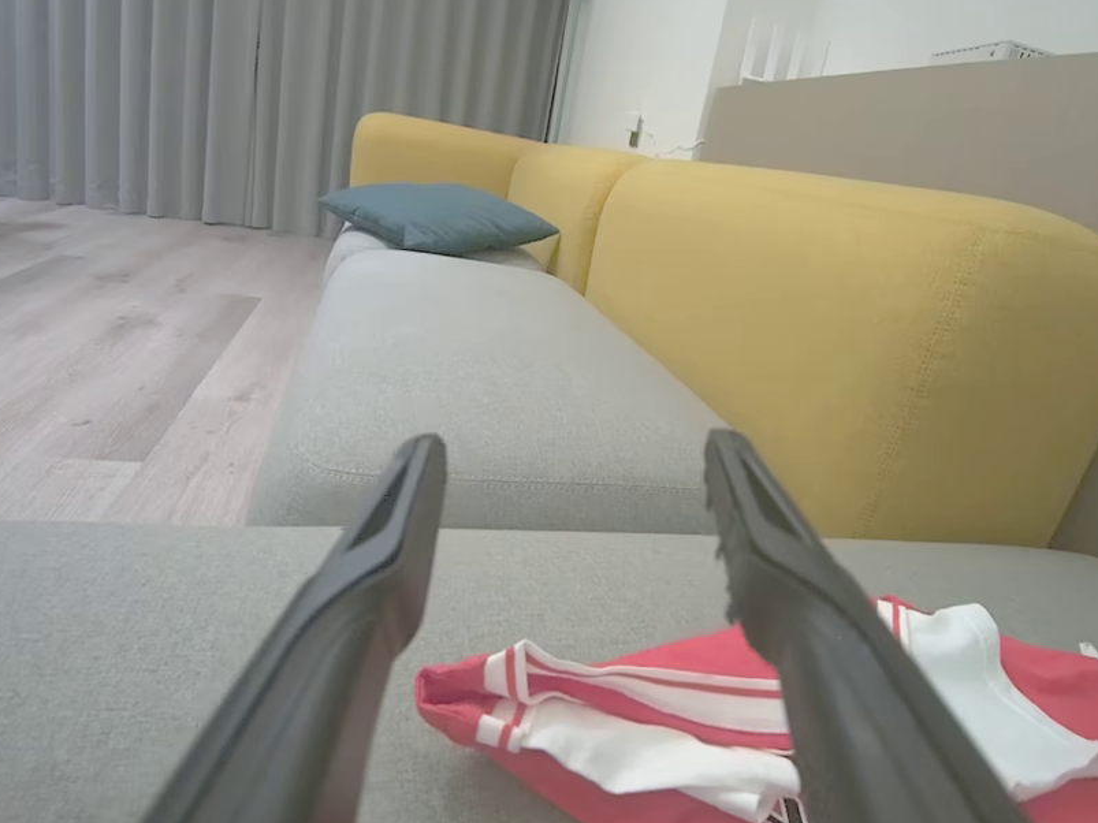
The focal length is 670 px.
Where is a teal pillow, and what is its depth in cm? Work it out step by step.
Position in the image: (445, 218)
Edge pixels: (342, 218), (542, 218)
Span in pixels = 542 - 342 = 200 px
Actual span ≈ 52.8 cm
Distance = focal length · actual span / span in pixels = 670 · 52.8 / 200 = 176.9 cm
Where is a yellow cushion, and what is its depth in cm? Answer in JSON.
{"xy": [894, 323], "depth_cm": 68.8}
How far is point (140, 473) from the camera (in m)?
1.120
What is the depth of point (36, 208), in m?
2.917
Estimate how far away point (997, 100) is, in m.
0.954
